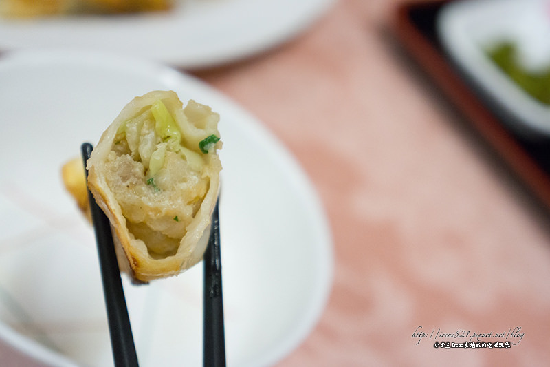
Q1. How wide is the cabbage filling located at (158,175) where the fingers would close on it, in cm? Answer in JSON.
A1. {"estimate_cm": 2.2}

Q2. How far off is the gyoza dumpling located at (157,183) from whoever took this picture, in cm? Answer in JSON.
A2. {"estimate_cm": 15.6}

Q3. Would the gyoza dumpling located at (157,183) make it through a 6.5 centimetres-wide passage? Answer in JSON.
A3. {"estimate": true}

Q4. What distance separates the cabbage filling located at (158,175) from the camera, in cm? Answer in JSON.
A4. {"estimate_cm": 15.6}

